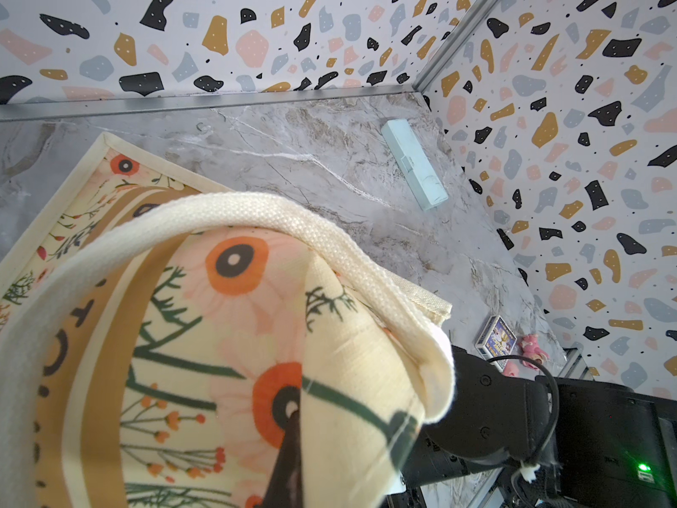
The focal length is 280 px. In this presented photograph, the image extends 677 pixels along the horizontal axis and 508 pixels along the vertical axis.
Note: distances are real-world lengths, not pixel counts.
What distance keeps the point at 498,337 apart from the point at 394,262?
0.862 feet

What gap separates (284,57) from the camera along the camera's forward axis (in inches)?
19.67

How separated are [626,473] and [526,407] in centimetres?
7.5

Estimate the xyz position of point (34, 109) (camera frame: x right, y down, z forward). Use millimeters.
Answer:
(-380, -170, 330)

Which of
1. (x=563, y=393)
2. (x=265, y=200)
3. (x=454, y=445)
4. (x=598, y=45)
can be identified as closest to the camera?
(x=265, y=200)

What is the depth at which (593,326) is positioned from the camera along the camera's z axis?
0.718m

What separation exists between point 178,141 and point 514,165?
737mm

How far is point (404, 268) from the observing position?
0.538 m

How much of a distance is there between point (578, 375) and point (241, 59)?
953 millimetres

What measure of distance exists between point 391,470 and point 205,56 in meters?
0.523

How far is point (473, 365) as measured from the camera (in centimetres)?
18.6

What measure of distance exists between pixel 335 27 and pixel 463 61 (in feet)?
1.303

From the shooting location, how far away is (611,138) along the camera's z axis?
2.005 ft

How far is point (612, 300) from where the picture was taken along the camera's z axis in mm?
681

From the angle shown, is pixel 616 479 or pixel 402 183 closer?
pixel 616 479

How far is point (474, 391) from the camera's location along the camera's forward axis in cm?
18.0

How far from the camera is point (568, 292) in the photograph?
2.410ft

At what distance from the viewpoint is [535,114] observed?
678 millimetres

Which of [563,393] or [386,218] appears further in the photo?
[386,218]

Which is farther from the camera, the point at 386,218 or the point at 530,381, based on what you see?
the point at 386,218

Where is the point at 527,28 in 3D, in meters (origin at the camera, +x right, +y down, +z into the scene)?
(0.389, -0.438, 0.647)

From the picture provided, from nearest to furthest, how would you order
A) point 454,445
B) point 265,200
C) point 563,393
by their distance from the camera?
1. point 265,200
2. point 454,445
3. point 563,393

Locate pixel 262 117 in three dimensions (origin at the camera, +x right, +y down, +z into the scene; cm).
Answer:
(-13.3, -22.1, 49.1)
